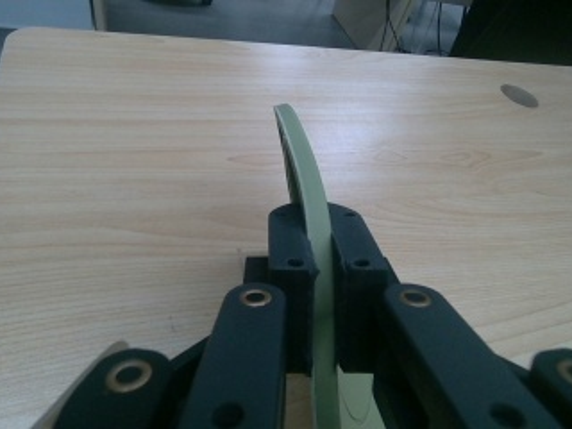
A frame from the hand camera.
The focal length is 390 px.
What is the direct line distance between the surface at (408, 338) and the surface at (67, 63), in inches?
14.0 inches.

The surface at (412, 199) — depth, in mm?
306 millimeters.

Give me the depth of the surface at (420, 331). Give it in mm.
64 millimeters.

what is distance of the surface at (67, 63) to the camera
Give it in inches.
12.4 inches.

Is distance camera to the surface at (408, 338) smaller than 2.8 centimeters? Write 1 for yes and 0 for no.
0

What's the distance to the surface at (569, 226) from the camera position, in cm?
33.3 centimeters.

